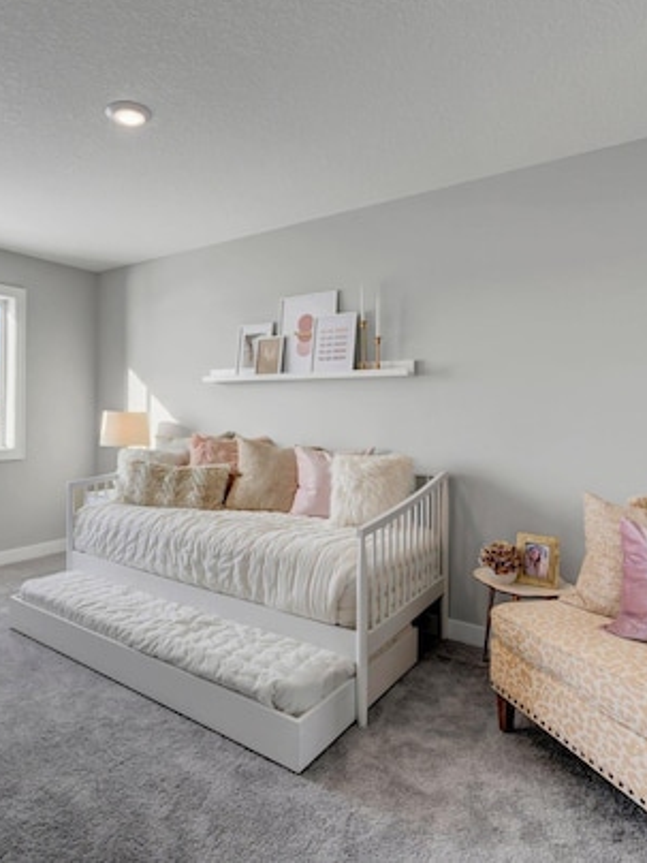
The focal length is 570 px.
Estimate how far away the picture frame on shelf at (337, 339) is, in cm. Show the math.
Edge pixels: (334, 313), (334, 373)
Physical span ≈ 37.1 cm
Span in the image = 373 - 313 = 60 px
Distance = focal length × physical span / span in the image = 570 × 37.1 / 60 = 352.4 cm
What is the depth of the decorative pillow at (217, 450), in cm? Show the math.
Edge pixels: (189, 453), (238, 453)
Physical span ≈ 32.5 cm
Span in the image = 238 - 189 = 49 px
Distance = focal length × physical span / span in the image = 570 × 32.5 / 49 = 378.1 cm
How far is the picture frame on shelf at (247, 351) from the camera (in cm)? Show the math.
Edge pixels: (246, 323), (240, 374)
Physical span ≈ 36.2 cm
Span in the image = √((246 - 240)² + (374 - 323)²) = 51 px
Distance = focal length × physical span / span in the image = 570 × 36.2 / 51 = 404.6 cm
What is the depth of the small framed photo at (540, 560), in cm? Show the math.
Edge pixels: (538, 534), (538, 587)
Physical span ≈ 23.6 cm
Span in the image = 587 - 534 = 53 px
Distance = focal length × physical span / span in the image = 570 × 23.6 / 53 = 253.8 cm
